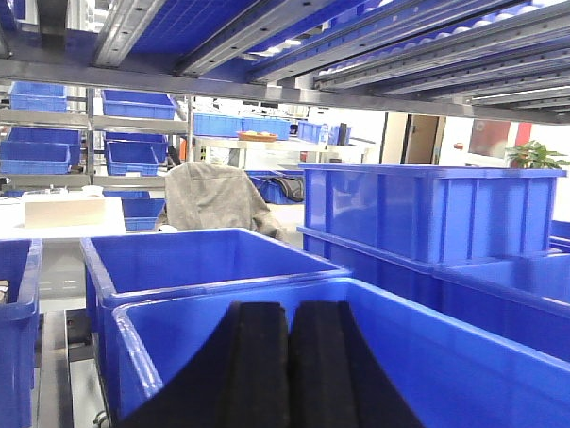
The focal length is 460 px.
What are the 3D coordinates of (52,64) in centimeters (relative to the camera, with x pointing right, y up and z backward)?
(-38.5, 24.7, -76.7)

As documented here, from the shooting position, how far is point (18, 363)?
0.493m

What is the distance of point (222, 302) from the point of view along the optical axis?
1.917 feet

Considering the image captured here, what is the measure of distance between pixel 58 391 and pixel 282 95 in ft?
2.163

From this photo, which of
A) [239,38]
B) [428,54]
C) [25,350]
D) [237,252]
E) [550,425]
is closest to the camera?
[550,425]

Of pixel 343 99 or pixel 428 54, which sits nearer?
pixel 428 54

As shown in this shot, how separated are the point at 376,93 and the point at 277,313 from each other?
103.0cm

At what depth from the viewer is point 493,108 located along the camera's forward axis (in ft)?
4.191

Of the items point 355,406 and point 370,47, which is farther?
point 370,47

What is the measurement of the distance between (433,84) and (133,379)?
2.683 feet

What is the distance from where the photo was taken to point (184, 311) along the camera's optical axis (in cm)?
55.6

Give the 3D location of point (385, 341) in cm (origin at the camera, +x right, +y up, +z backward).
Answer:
(12.2, -15.5, -57.6)

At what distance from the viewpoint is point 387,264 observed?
835 millimetres

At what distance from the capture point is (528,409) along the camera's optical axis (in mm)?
406

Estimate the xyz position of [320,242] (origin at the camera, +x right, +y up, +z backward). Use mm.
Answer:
(79, -63, -1037)

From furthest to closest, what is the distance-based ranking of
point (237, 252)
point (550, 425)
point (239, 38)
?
point (237, 252) > point (239, 38) > point (550, 425)

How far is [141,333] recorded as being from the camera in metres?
0.532

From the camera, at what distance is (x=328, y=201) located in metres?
1.012

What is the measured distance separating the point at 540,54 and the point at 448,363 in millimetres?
542

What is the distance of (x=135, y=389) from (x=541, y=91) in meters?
0.985

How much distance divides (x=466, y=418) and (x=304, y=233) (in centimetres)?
66.0

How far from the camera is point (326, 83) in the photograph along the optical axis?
3.309 ft

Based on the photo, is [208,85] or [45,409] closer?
[45,409]
